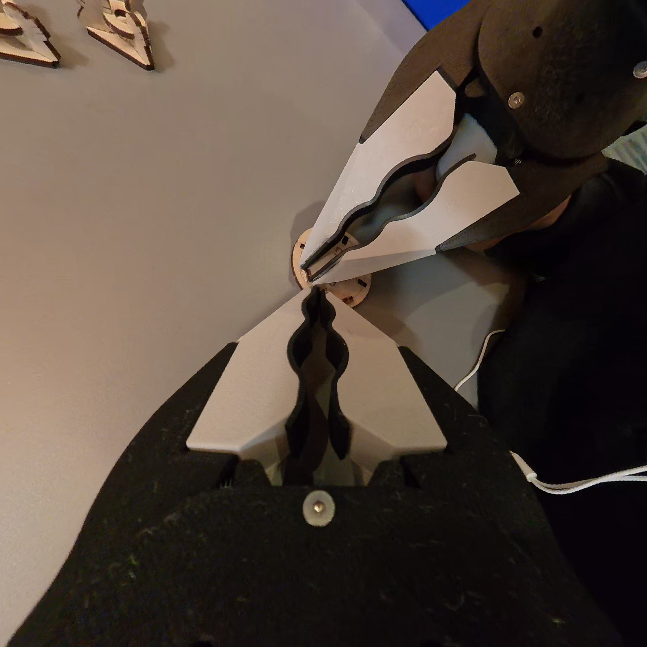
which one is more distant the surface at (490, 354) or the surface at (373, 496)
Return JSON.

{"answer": "surface at (490, 354)"}

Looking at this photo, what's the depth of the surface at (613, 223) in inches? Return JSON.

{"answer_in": 7.6}

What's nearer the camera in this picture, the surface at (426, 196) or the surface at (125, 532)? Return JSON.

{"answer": "surface at (125, 532)"}

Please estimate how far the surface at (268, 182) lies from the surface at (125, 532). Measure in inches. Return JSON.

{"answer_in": 6.4}

